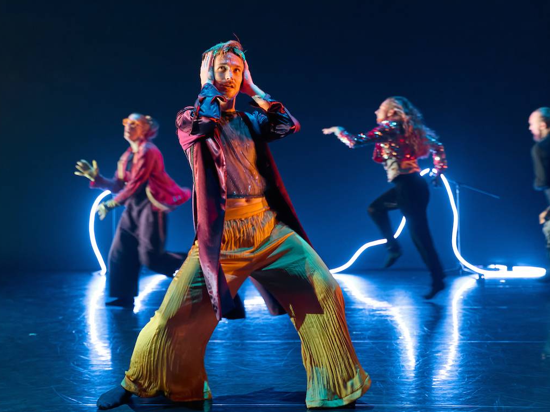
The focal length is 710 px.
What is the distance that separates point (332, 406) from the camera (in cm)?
316

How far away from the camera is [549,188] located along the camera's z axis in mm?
7196

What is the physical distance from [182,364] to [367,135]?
3644mm

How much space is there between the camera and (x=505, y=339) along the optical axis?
460 centimetres

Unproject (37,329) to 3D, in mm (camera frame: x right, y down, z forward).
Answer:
(-1747, 907, 5172)

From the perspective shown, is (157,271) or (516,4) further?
(516,4)

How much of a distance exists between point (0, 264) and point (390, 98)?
5699 mm

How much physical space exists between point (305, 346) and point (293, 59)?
234 inches

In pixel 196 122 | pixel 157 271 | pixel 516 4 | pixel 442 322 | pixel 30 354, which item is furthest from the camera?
pixel 516 4

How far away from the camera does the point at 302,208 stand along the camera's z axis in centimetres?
878

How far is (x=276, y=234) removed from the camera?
10.7 feet

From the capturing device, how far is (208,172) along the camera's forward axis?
3.08 meters

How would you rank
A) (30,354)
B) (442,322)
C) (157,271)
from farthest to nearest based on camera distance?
(157,271), (442,322), (30,354)

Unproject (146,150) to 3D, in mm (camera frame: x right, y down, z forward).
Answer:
(-1108, -483, 6070)

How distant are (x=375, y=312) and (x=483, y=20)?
4.46 m

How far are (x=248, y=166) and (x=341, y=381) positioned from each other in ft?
3.48

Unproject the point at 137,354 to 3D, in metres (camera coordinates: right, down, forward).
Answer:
(-0.62, 0.66, 3.15)

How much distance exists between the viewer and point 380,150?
6.36 metres

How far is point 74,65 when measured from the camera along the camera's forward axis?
29.3ft

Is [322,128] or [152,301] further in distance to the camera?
[322,128]

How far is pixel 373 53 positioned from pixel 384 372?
5524 mm

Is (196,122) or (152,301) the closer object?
(196,122)

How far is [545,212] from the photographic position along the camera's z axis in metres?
7.30
